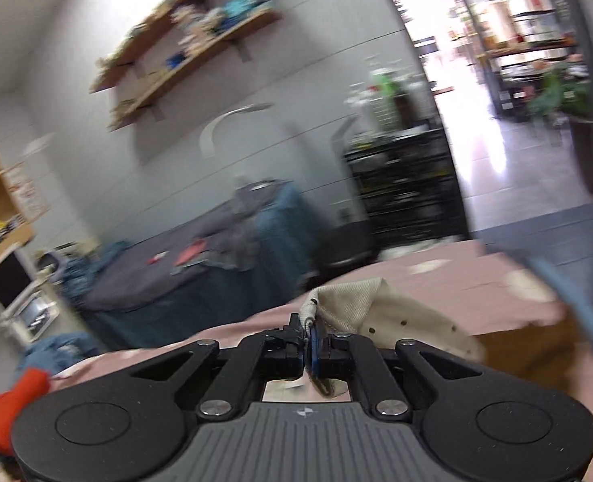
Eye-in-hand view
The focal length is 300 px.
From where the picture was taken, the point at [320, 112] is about 1.3 m away.
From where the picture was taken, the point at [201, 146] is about 1.6 m away.
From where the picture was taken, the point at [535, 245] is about 1.3 m away.
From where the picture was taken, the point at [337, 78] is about 1.2 m away.
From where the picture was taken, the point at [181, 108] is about 1.5 m away.
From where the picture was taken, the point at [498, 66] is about 2.6 m away.
